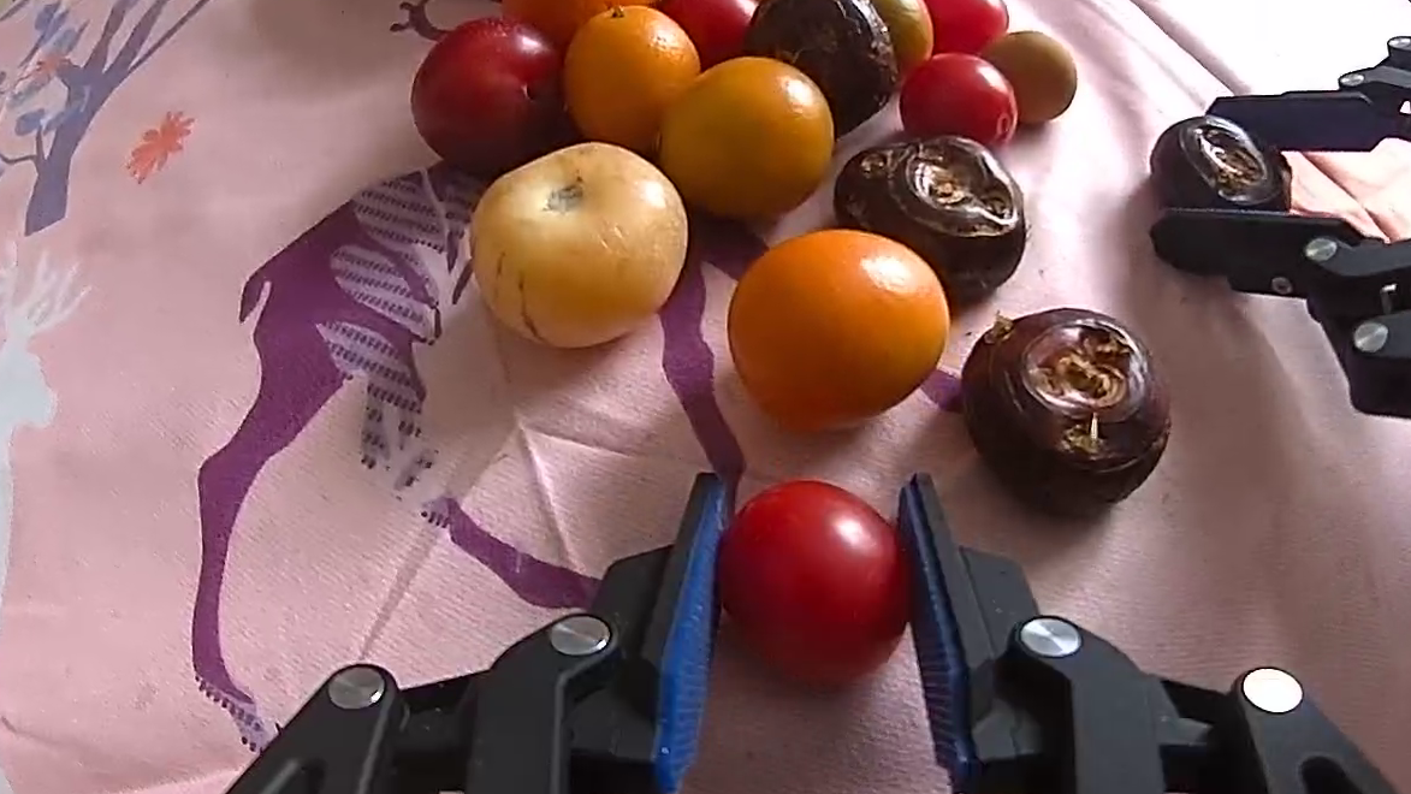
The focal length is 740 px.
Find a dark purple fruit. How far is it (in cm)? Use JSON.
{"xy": [1065, 401], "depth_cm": 12.4}
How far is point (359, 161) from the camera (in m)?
0.178
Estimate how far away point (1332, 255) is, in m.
0.131
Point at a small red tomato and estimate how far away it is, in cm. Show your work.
Location: (958, 92)
Edges: (901, 90), (1016, 104)
Size in the image = sqrt((1016 - 901)**2 + (104 - 90)**2) = 116 px
Actual size ~ 3.0 cm
Depth = focal length * actual size / size in the image = 740 * 3.0 / 116 = 19.1 cm
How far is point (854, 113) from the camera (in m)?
0.177
